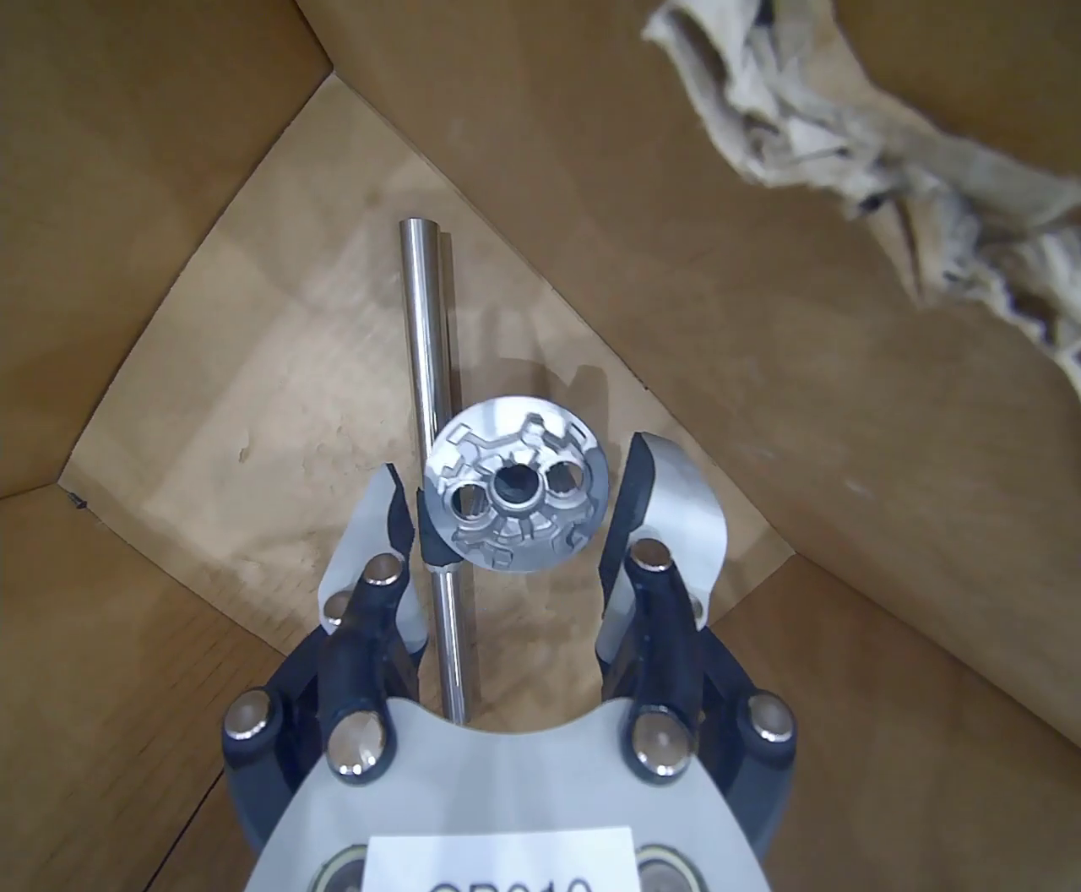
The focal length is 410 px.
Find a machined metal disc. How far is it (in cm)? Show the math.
Pixel: (515, 493)
Endpoints: (424, 484), (608, 484)
Span in pixels = 608 − 424 = 184 px
Actual span ≈ 5.6 cm
Distance from the camera = focal length × actual span / span in pixels = 410 × 5.6 / 184 = 12.5 cm
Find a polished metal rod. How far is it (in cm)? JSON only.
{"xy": [424, 338], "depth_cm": 15.2}
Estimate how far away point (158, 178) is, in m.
0.116
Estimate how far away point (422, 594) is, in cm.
19.6
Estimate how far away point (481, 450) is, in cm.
12.1
